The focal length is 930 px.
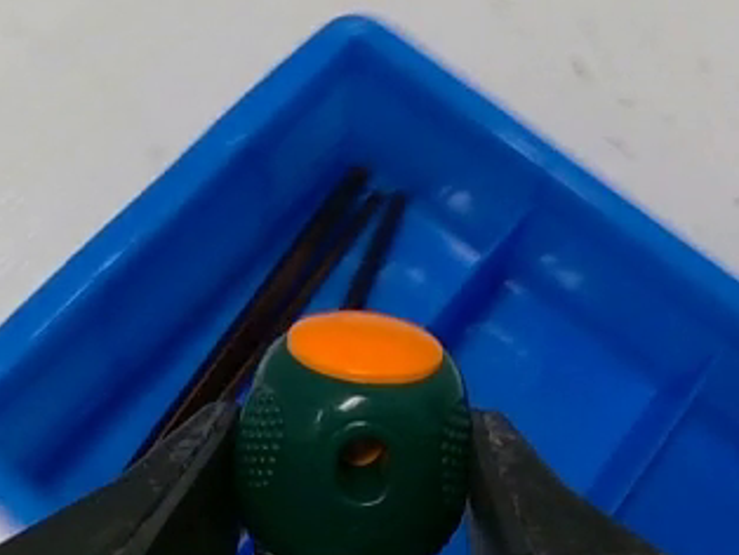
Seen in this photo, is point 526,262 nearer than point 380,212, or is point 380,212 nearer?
point 526,262

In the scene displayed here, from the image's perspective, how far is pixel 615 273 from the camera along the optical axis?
31.6cm

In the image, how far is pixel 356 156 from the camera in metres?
0.374

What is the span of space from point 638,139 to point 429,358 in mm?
312

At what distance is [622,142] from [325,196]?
0.447ft

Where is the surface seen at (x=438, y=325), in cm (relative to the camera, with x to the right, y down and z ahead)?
(2.6, 1.8, 34.2)

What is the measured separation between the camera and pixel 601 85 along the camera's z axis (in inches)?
16.58

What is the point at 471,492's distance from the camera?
127 millimetres

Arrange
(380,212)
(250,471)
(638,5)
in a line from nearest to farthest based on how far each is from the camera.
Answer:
(250,471), (380,212), (638,5)

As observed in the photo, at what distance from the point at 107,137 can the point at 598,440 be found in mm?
234

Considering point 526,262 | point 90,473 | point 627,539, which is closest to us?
point 627,539

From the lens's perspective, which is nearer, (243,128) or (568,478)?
(243,128)

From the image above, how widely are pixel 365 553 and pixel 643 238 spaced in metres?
0.200

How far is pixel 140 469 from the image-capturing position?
11.3 centimetres

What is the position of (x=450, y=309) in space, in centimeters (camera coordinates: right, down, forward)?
(3.0, 1.2, 34.2)

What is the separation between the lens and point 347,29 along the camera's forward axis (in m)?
0.318

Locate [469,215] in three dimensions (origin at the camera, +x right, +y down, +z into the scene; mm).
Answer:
(38, -23, 354)

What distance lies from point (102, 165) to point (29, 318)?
0.129m

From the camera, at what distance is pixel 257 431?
0.126m

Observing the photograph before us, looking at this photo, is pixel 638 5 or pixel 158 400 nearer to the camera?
pixel 158 400

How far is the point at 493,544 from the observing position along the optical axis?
10.0 cm

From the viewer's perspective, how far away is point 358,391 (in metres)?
0.122

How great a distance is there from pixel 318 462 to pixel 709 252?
0.312m
